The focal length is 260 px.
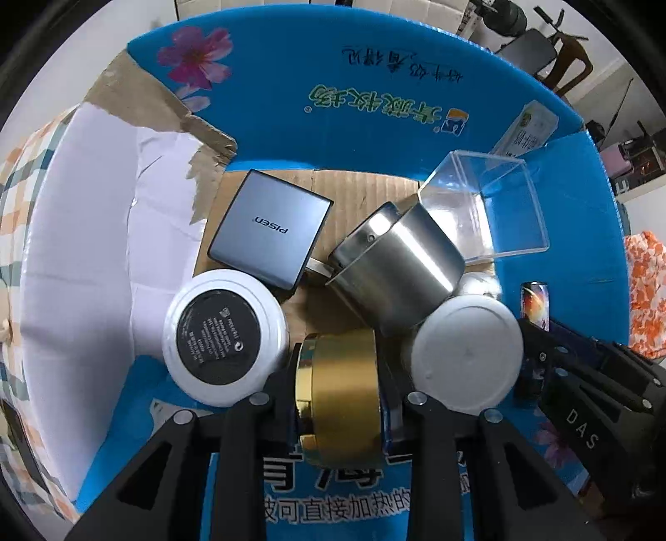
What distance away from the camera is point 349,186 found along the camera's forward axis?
178mm

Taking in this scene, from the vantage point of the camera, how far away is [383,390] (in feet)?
0.278

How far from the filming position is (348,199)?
0.581 ft

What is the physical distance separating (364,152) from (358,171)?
0.061 ft

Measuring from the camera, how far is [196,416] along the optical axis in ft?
0.223

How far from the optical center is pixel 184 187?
0.456 ft

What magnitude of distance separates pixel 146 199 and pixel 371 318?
14.9 centimetres

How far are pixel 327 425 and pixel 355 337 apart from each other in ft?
0.123

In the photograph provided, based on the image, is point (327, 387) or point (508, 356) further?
point (508, 356)

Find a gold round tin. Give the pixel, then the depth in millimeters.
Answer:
(339, 391), 81 millimeters

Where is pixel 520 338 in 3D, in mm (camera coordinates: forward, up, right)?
(111, -30, 103)

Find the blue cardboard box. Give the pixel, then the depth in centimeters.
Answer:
(375, 96), 12.4 centimeters

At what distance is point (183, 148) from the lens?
13.0 centimetres

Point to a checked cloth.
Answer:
(17, 175)

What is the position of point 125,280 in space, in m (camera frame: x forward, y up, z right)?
(0.113, 0.002, -0.123)

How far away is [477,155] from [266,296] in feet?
0.487

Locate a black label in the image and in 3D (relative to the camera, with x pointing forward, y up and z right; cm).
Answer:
(221, 341), at (11.9, -3.0, -5.8)

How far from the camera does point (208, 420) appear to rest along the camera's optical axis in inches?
2.82

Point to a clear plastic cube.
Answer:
(487, 208)

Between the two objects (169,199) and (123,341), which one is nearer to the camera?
(123,341)

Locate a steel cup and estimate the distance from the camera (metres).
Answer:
(400, 266), 0.113 metres

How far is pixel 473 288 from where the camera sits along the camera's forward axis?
0.155 metres

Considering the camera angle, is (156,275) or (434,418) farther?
(156,275)
